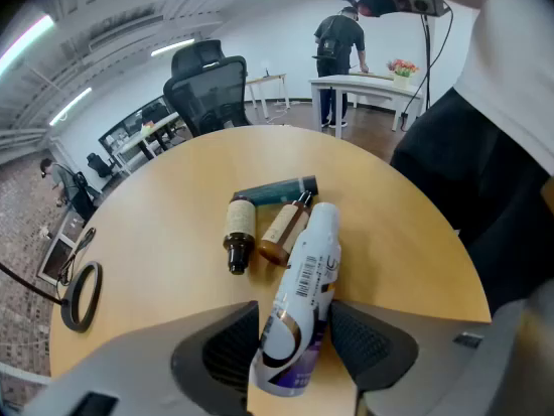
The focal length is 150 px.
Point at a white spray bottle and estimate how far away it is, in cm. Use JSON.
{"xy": [285, 357], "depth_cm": 7.1}
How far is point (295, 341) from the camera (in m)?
0.074
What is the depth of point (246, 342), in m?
0.072
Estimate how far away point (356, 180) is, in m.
0.196
